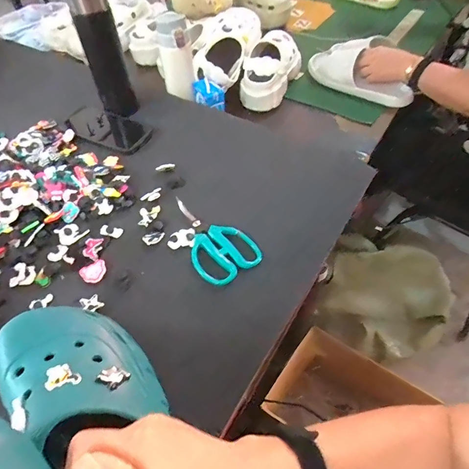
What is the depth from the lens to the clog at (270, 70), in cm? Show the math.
Opposite edges: (289, 34), (245, 108)
Actual span parallel to the image plane ~ 21.2 cm
Span in the image = sqrt((289 - 245)**2 + (108 - 34)**2) = 86 px
Focal length ~ 360 px
Distance = focal length * actual span / span in the image = 360 * 21.2 / 86 = 88.7 cm
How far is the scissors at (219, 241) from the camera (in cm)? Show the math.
Opposite edges: (179, 209), (261, 251)
Actual span parallel to the image plane ~ 12.4 cm
Span in the image = sqrt((261 - 179)**2 + (251 - 209)**2) = 92 px
Distance = focal length * actual span / span in the image = 360 * 12.4 / 92 = 48.5 cm
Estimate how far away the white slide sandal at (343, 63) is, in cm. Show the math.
Opposite edges: (308, 61), (413, 95)
Actual span parallel to the image plane ~ 27.1 cm
Span in the image = sqrt((413 - 308)**2 + (95 - 61)**2) = 110 px
Distance = focal length * actual span / span in the image = 360 * 27.1 / 110 = 88.7 cm
